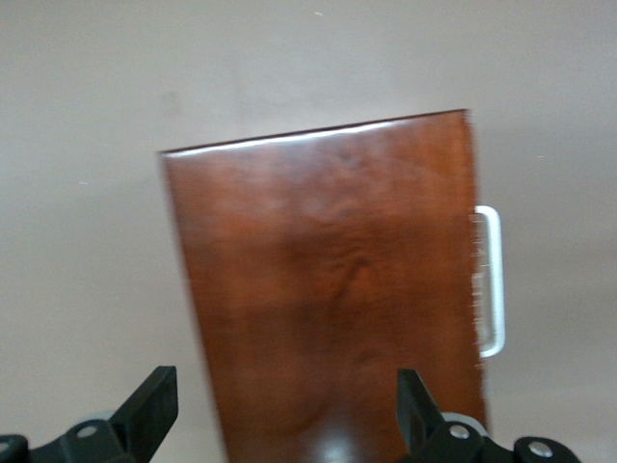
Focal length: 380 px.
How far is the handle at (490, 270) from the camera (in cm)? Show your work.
Real size ≈ 22.9 cm
Opposite edges: (488, 206), (493, 355)
Size in the image = √((493 − 488)² + (355 − 206)²) = 149 px
Distance = focal length × real size ÷ size in the image = 380 × 22.9 ÷ 149 = 58.4 cm
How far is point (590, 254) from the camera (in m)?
0.534
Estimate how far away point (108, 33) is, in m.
0.482
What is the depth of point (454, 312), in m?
0.332
